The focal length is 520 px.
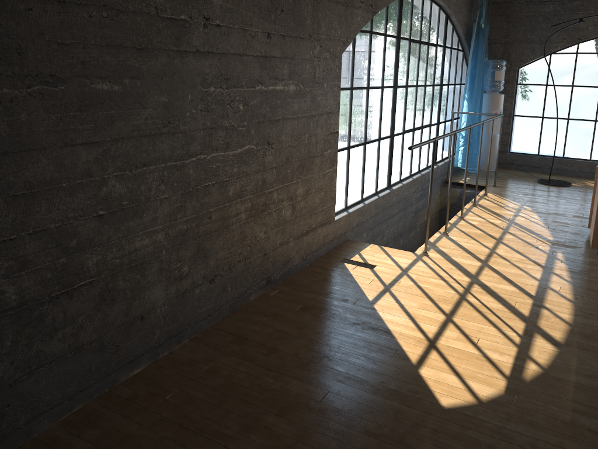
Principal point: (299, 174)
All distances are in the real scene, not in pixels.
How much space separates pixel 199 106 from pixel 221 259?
0.79 m

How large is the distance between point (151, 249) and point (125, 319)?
0.30m

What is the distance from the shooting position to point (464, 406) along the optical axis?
2012 millimetres

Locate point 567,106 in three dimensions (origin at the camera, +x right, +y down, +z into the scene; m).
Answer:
(10.40, -2.64, 19.94)

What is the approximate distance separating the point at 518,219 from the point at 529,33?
3273mm

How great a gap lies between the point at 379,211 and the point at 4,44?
135 inches

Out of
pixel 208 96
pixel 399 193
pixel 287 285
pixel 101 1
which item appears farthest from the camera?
pixel 399 193

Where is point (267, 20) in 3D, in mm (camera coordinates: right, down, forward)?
(-163, -802, 2685)

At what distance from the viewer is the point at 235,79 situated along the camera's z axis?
2511 mm

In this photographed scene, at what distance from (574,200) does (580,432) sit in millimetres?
4090

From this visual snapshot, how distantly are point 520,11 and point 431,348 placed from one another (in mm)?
5744

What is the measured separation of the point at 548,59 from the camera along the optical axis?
2120 cm

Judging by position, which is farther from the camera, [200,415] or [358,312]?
[358,312]

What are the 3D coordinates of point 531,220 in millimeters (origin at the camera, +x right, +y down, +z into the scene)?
(2100, 412, 4652)

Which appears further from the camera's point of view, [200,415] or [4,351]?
[200,415]

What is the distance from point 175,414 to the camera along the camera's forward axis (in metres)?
1.92

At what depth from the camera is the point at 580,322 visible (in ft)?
8.96

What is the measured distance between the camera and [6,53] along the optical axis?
1.54m

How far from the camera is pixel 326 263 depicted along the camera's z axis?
3.47 metres

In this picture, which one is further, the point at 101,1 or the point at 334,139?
the point at 334,139

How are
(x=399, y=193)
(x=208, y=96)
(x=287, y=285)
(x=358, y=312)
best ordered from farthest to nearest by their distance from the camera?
1. (x=399, y=193)
2. (x=287, y=285)
3. (x=358, y=312)
4. (x=208, y=96)

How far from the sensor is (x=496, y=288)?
123 inches

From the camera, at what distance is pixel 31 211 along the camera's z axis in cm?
167
